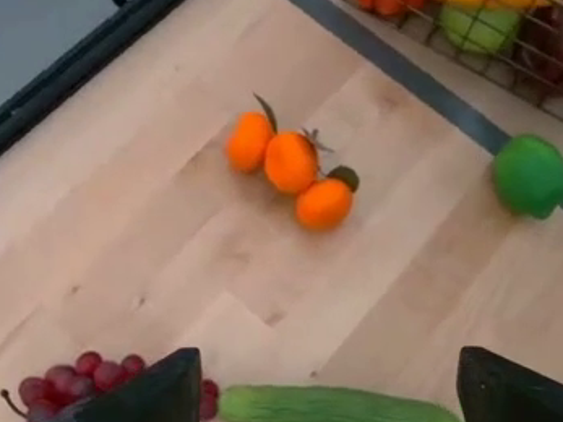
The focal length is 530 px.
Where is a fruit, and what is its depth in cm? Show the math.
Location: (531, 174)
Edge pixels: (502, 148), (559, 205)
Span in pixels = sqrt((559 - 502)**2 + (205 - 148)**2) = 81 px
Actual span ~ 6.2 cm
Distance from the camera = focal length * actual span / span in pixels = 530 * 6.2 / 81 = 40.6 cm
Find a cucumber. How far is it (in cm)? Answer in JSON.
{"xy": [322, 413], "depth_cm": 34.6}
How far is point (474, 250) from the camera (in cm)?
42.0
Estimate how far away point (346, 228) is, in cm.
41.8
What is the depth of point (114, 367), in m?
0.339
